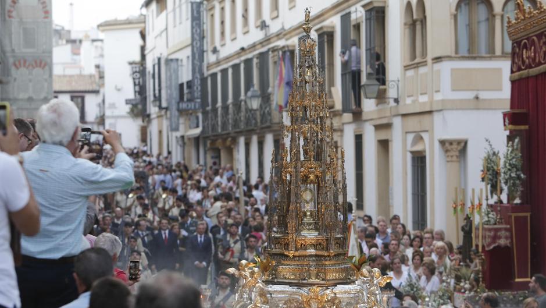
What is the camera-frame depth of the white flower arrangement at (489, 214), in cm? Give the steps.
Edges: (488, 205), (488, 225)
True size parallel to the image plane ≈ 30.1 cm
Size in the image = 225 - 205 = 20 px
Focal length ≈ 1190 px
Distance = focal length · true size / size in the image = 1190 · 30.1 / 20 = 1791.0 cm
